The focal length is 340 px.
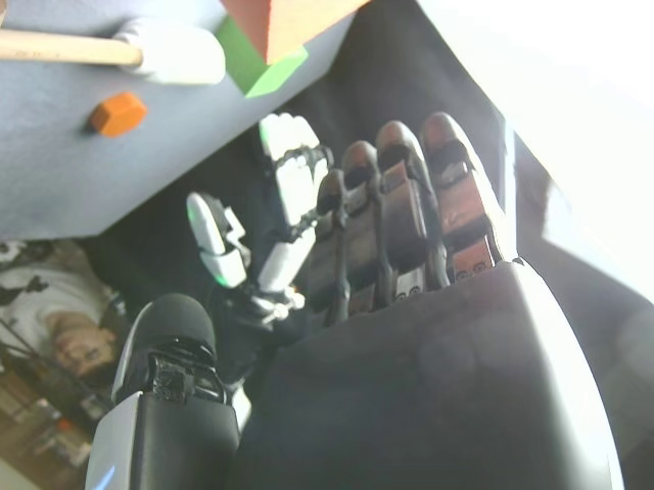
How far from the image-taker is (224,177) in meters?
0.79

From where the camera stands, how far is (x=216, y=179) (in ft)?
2.58

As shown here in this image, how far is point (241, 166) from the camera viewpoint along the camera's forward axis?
788 millimetres
